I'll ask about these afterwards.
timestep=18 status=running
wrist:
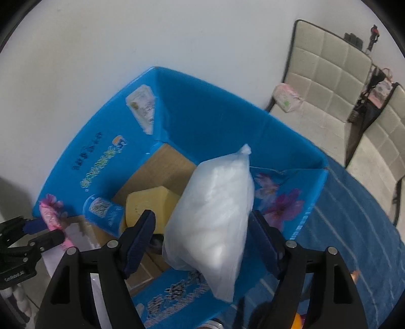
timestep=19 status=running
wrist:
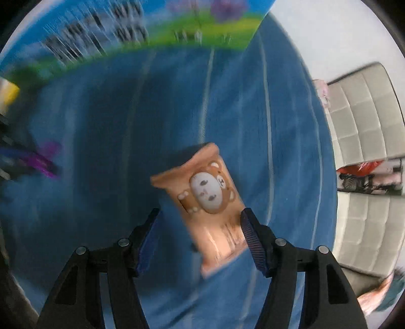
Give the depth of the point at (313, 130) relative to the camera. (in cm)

The depth is 13.6 centimeters.

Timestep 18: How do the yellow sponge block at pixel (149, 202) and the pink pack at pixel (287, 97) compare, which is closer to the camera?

Should be the yellow sponge block.

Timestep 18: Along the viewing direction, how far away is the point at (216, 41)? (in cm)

Looks like 22.0 centimeters.

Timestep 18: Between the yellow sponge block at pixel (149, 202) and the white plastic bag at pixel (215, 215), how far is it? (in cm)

Roughly 9.7 centimeters.

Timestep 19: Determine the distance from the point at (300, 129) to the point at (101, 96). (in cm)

Roughly 19.2 centimeters.

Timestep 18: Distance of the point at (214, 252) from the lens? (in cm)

Maybe 8.7 centimeters.

